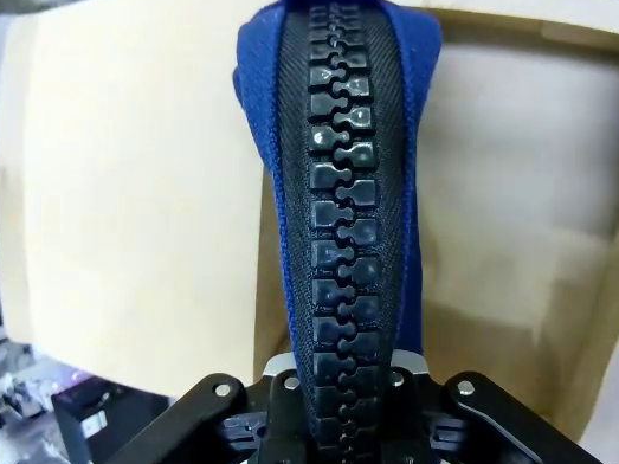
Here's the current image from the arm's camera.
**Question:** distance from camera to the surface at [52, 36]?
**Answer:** 229mm.

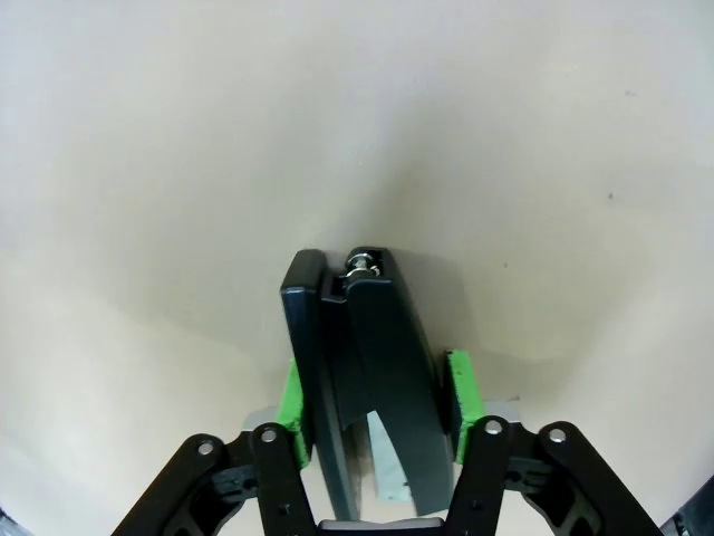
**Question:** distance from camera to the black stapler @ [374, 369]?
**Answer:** 119mm.

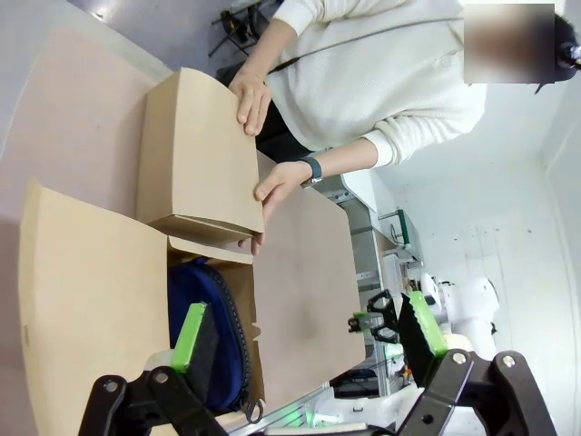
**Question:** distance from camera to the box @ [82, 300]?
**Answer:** 232mm.

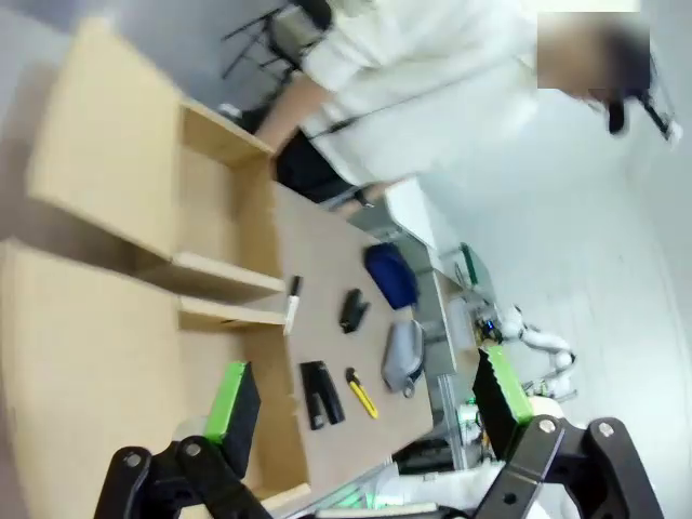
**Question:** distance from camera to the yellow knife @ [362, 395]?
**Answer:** 817mm.

